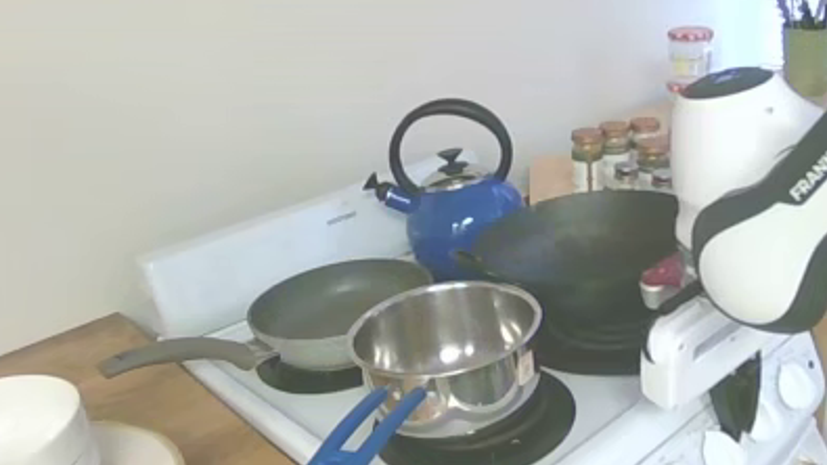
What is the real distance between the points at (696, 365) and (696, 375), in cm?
1.0
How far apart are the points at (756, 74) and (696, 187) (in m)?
0.09
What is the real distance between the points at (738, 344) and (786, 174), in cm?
25.7
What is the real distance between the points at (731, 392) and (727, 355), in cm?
5.4
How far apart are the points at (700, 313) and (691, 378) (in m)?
0.06
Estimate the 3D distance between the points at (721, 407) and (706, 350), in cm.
11.2
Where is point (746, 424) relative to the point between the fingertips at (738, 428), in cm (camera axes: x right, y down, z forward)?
0.4, -0.7, -1.3
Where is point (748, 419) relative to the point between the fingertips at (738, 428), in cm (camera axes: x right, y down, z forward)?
0.6, -1.1, -1.4
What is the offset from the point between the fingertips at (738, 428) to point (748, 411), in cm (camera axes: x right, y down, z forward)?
0.5, -2.0, -1.9
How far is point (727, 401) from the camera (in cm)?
73.5
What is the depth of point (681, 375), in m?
0.65
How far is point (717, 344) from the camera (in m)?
0.67
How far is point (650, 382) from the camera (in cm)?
66.7
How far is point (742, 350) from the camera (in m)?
0.70
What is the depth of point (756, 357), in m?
0.73
